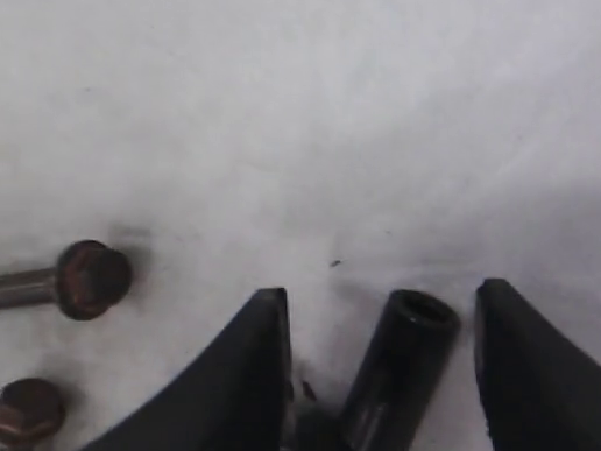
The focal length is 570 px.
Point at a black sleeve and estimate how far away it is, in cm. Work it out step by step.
Position in the image: (402, 372)
Endpoints: (362, 362), (433, 391)
Apparent span = √((433 − 362)² + (391 − 362)²) = 77 px
Actual span ≈ 1.8 cm
Distance from the camera = focal length × actual span / apparent span = 570 × 1.8 / 77 = 13.3 cm
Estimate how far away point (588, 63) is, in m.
0.13
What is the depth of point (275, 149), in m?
0.14
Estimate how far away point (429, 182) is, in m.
0.14
